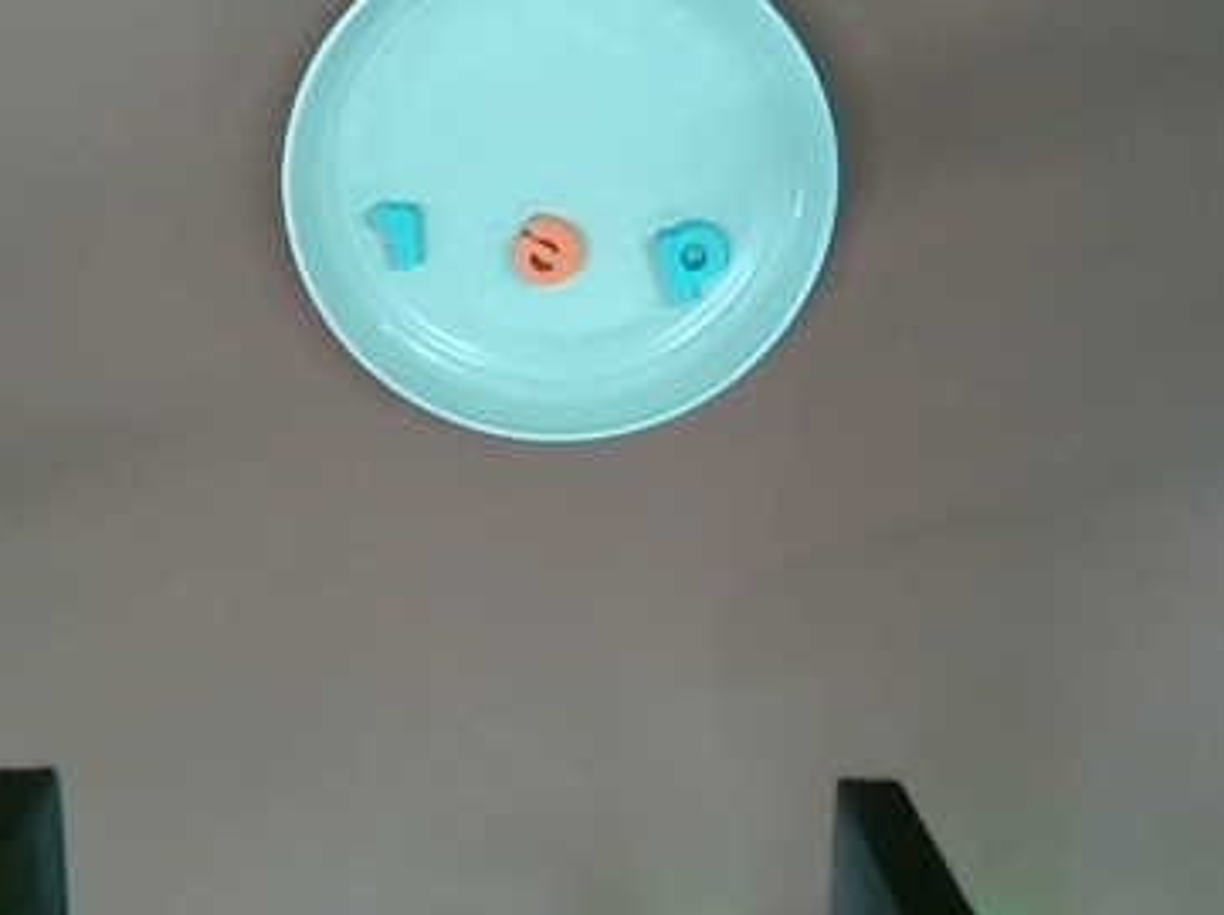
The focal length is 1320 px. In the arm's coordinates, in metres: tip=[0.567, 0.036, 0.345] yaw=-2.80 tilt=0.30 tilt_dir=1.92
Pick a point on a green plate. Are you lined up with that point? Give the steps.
Green plate: pixel (540, 52)
Spot straight below the gripper: (504, 116)
Offset right in the picture ≈ 0.013 m
Offset up in the picture ≈ 0.023 m
Picture right, in the arm's axes = (cos(yaw), sin(yaw)) = (cos(-2.80), sin(-2.80)) = (-0.942, -0.335)
Picture up, in the arm's axes = (-sin(yaw), cos(yaw)) = (0.335, -0.942)
Move = offset right × picture right + offset up × picture up = 0.013 × (-0.942, -0.335) + 0.023 × (0.335, -0.942) = (-0.005, -0.026) m
Goal = tip + move = (0.567, 0.036) + (-0.005, -0.026) = (0.562, 0.010) m
Length of the move = √((-0.005)² + (-0.026)²) = 0.026 m
Lined up (within 0.02 m)? 0.026 ≥ 0.02, so no
